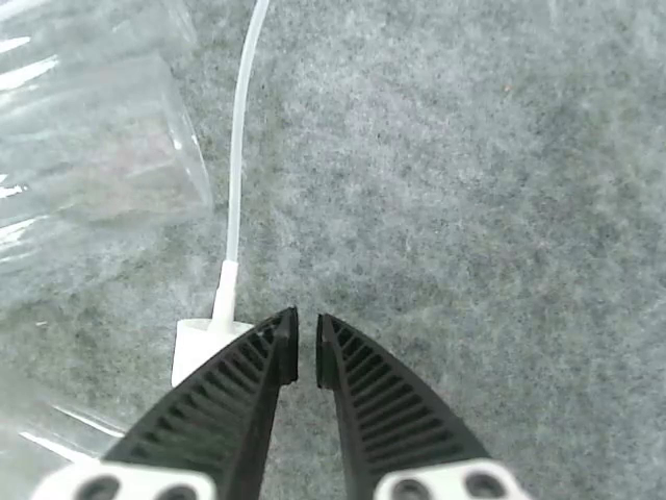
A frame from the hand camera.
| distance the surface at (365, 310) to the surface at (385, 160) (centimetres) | 5.0 |
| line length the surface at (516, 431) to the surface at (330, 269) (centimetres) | 7.7 |
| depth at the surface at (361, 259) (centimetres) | 15.1 |
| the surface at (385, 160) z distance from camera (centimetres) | 15.5 |
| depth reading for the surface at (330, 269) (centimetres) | 15.1 |
